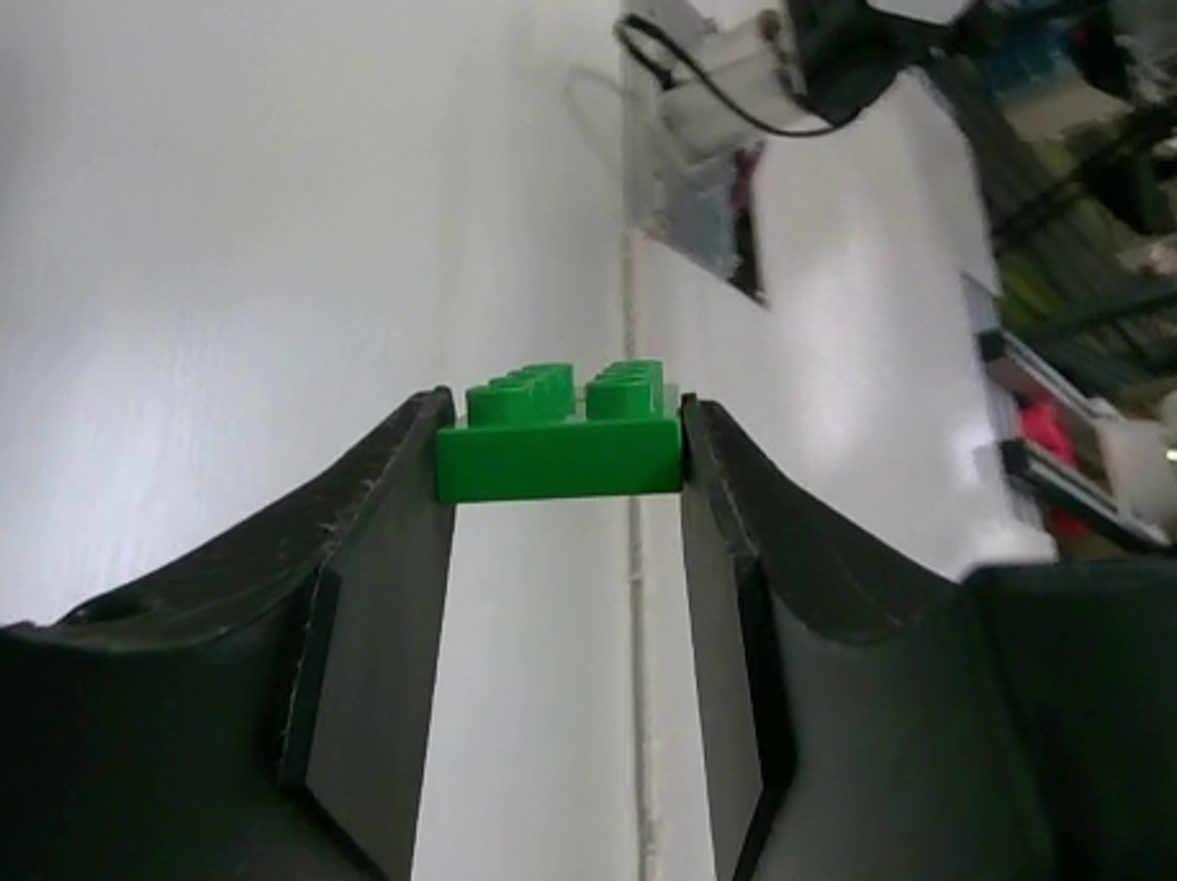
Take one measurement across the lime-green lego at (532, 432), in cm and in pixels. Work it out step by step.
True span ≈ 3.0 cm
Edge pixels: (440, 436), (679, 426)
Span in pixels = sqrt((679 - 440)^2 + (436 - 426)^2) = 239 px
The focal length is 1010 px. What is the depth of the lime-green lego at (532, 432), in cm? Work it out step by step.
Distance from the camera = focal length * true span / span in pixels = 1010 * 3.0 / 239 = 12.7 cm
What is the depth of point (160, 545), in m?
0.29
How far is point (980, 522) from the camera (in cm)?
79.3
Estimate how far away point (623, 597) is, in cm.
43.7
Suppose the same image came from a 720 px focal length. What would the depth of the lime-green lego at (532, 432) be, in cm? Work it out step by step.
Distance from the camera = focal length * true span / span in pixels = 720 * 3.0 / 239 = 9.0 cm
